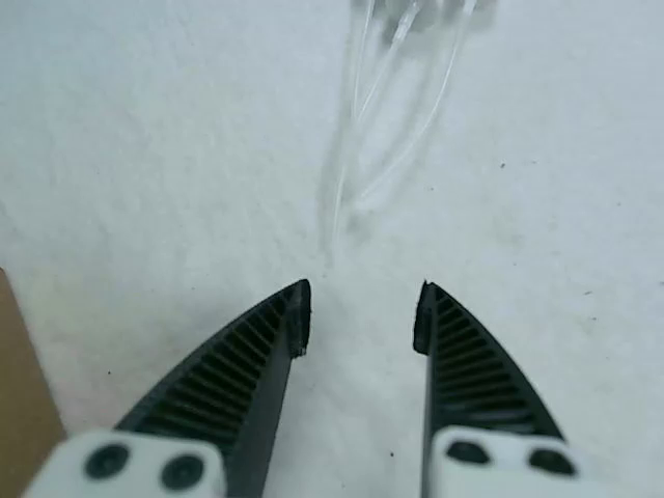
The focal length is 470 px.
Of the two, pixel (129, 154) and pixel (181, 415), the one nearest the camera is pixel (181, 415).
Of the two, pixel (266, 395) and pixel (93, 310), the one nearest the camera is pixel (266, 395).
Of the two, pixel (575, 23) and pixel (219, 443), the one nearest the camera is pixel (219, 443).
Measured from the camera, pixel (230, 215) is 197 millimetres away.
